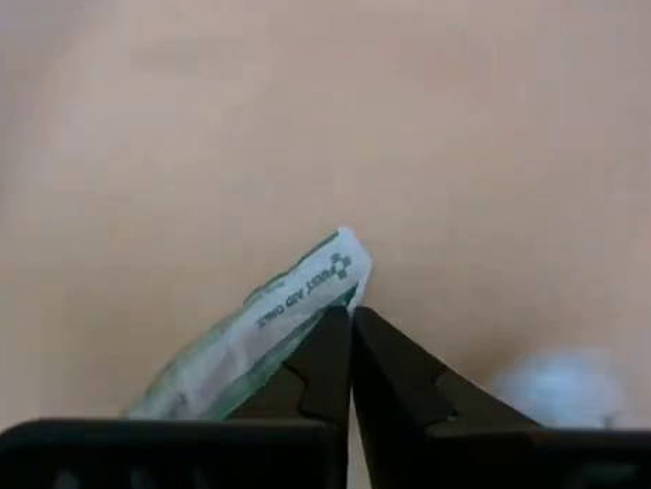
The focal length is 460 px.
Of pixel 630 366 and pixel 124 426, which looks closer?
pixel 124 426

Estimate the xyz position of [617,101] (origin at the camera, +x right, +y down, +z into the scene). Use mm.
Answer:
(79, -39, 129)

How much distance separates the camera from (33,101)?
0.364 feet

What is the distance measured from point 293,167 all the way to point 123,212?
0.144 feet

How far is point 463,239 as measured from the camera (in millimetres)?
120

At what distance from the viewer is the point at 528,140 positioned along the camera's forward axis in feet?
0.410

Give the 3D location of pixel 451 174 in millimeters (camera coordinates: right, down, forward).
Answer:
(32, -18, 121)

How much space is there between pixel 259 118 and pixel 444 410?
8.5cm

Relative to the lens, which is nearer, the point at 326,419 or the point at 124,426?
the point at 124,426

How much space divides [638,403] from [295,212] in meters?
0.099

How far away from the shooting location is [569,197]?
125 millimetres

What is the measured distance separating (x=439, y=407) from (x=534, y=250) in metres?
0.073

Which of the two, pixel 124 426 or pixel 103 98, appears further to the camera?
pixel 103 98

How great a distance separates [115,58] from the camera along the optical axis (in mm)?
115

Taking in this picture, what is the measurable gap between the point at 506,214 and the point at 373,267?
0.124 feet

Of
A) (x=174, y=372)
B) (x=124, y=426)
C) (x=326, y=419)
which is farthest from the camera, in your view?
(x=174, y=372)

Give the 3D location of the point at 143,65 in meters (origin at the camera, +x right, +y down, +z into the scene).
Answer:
(-0.047, -0.046, 0.115)

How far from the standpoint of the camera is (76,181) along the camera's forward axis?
11.0 cm

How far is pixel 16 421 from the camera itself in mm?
102

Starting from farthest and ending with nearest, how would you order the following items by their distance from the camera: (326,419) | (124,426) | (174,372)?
(174,372), (326,419), (124,426)

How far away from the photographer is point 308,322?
0.112m

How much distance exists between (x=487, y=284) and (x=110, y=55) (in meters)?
0.113

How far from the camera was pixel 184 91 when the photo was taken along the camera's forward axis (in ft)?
0.380
